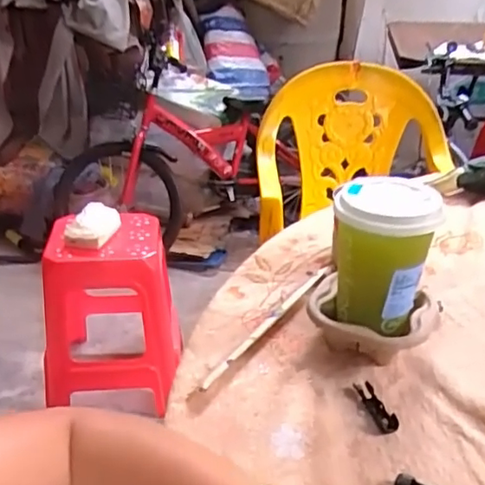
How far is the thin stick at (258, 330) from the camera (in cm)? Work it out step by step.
Endpoints: (198, 391), (329, 266)
True span: about 18.1 cm
Apparent span = sqrt((329 - 198)^2 + (391 - 266)^2) = 181 px
Focal length: about 570 px
Distance from the camera = focal length * true span / apparent span = 570 * 18.1 / 181 = 57.0 cm
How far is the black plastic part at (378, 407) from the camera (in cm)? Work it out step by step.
Endpoints: (357, 384), (391, 433)
True span: about 4.9 cm
Apparent span = sqrt((391 - 357)^2 + (433 - 384)^2) = 60 px
Distance from the camera = focal length * true span / apparent span = 570 * 4.9 / 60 = 46.5 cm
